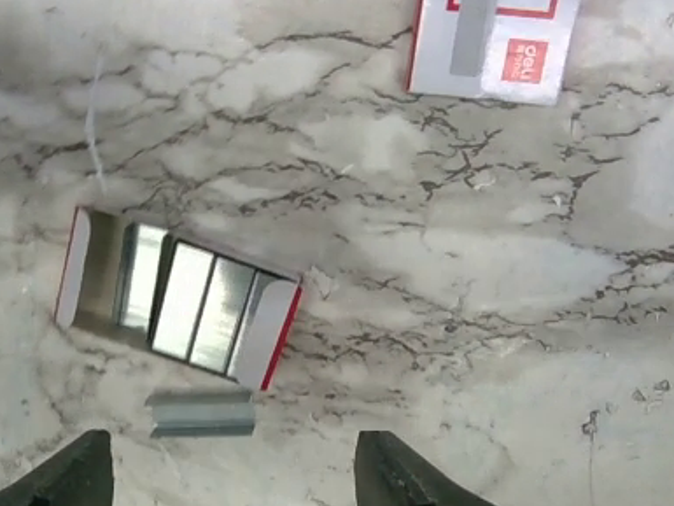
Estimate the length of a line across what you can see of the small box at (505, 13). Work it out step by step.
True span: about 3.9 cm
Edge pixels: (418, 0), (572, 23)
Span in the image = sqrt((572 - 418)^2 + (23 - 0)^2) = 156 px
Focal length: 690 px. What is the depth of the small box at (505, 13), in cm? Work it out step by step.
Depth = focal length * true span / span in the image = 690 * 3.9 / 156 = 17.2 cm
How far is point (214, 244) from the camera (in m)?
0.215
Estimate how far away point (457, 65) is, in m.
0.177
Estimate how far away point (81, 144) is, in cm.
20.8
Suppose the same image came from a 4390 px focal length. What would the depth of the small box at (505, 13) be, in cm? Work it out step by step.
Depth = focal length * true span / span in the image = 4390 * 3.9 / 156 = 109.8 cm
